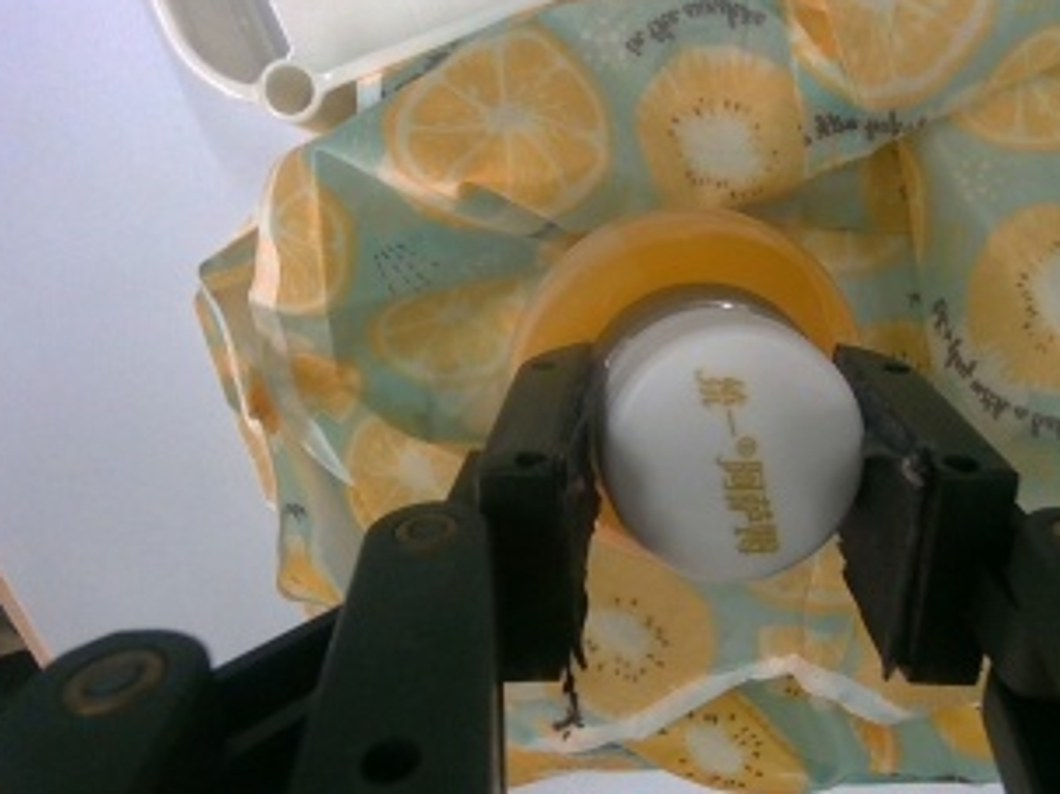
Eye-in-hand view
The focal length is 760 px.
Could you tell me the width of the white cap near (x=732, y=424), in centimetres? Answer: 3 centimetres
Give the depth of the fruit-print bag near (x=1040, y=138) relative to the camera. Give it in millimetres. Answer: 194 millimetres
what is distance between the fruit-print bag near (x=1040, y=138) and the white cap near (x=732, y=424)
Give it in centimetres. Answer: 16 centimetres
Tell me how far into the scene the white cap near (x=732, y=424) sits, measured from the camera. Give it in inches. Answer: 3 inches
